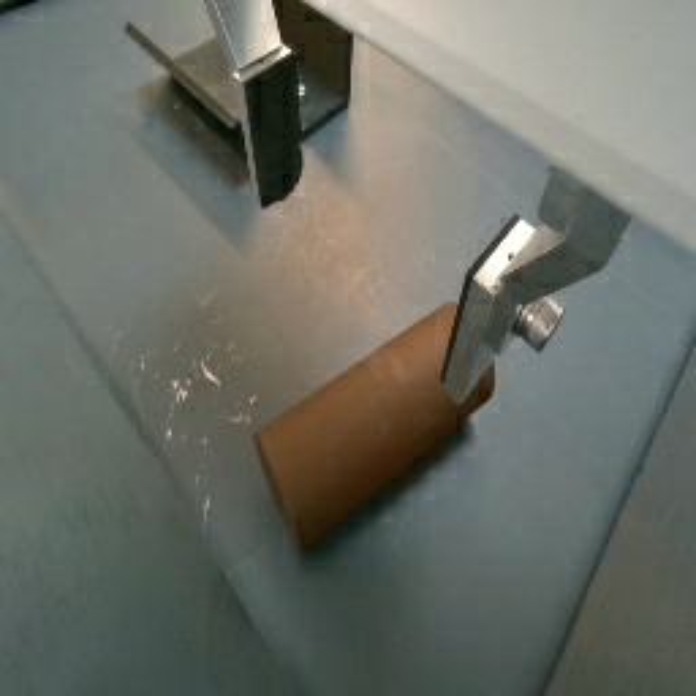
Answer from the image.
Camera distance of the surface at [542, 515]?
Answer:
19.1 cm
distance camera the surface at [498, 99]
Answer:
7.1 cm
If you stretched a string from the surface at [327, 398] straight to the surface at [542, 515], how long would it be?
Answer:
10.7 cm
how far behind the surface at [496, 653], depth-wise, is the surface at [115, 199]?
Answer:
10.3 cm
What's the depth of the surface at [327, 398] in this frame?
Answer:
17.0 cm
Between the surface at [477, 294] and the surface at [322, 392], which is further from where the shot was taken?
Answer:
the surface at [322, 392]
